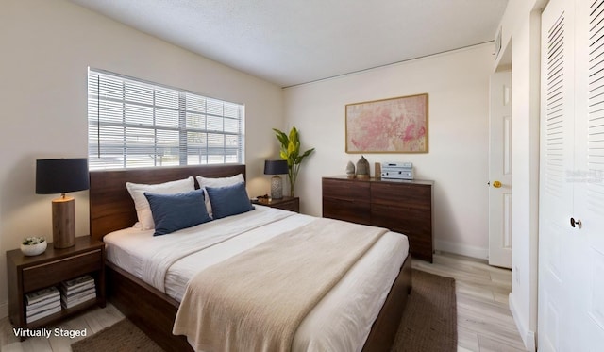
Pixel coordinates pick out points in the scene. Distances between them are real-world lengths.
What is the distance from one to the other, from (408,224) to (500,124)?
4.94ft

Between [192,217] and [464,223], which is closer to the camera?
[192,217]

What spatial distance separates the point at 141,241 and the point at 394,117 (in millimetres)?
3378

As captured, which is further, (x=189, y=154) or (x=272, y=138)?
(x=272, y=138)

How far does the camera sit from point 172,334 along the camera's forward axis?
1549 mm

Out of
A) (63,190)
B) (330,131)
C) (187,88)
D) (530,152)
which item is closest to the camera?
(530,152)

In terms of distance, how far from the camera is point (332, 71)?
3807mm

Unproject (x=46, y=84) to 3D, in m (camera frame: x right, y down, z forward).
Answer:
(-2.16, -0.78, 2.06)

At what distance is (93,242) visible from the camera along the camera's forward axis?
214 cm

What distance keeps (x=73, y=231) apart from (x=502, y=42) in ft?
13.7

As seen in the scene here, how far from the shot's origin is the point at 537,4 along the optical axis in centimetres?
146

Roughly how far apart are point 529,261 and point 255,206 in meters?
2.69

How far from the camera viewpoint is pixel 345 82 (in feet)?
13.0

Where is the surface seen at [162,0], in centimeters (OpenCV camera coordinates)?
(-121, -152, 212)

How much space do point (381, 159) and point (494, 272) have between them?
1.89 metres

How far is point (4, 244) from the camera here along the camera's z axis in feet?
6.29

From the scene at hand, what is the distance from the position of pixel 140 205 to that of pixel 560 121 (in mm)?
3217

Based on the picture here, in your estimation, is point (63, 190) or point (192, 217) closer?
point (63, 190)

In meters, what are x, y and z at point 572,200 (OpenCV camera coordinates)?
(1.29, 0.12, 1.16)

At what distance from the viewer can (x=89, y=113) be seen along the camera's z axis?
7.67ft

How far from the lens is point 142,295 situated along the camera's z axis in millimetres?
1746

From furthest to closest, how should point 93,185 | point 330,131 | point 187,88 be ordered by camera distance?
point 330,131 → point 187,88 → point 93,185

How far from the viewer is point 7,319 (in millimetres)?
1889
